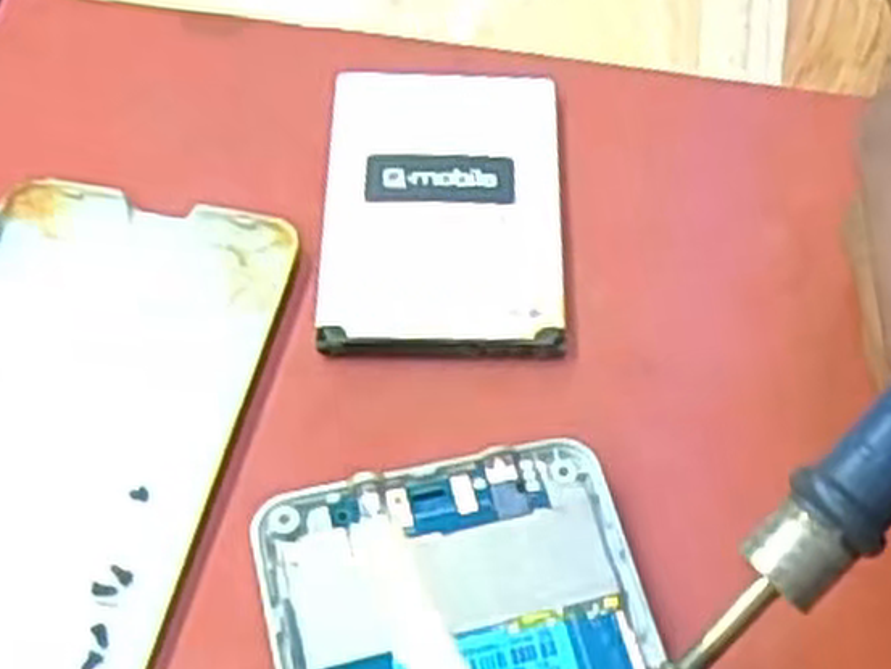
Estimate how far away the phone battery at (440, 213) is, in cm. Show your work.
Edges: (440, 74), (440, 353)
Actual span ≈ 4.8 cm
Span in pixels = 353 - 74 = 279 px
Focal length ≈ 1280 px
Depth = focal length · actual span / span in pixels = 1280 · 4.8 / 279 = 22.0 cm
